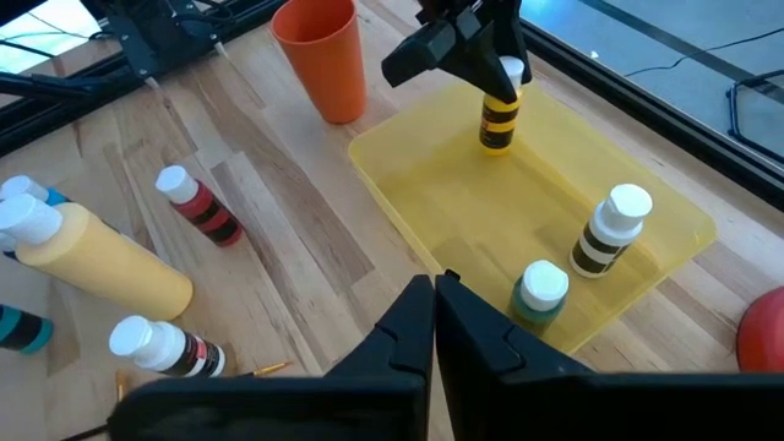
To be in the horizontal centre of the wrist-camera image, the dark striped bottle at <614, 227> would need to be nudged to the left.
The dark striped bottle at <614, 227>, when compared with the yellow tray at <488, 213> in the photo, sits on the right.
The translation of the orange-red cup at <314, 23> that puts it where the dark striped bottle at <614, 227> is, in camera coordinates, is 24.2 centimetres right, 21.6 centimetres down and 14.7 centimetres back.
For the orange-red cup to get to the small yellow-and-black striped bottle at <499, 112>, it must be dragged across the image to the right.
The yellow tray at <488, 213> is the target; the vertical direction the small yellow-and-black striped bottle at <499, 112> needs to travel in the image is down.
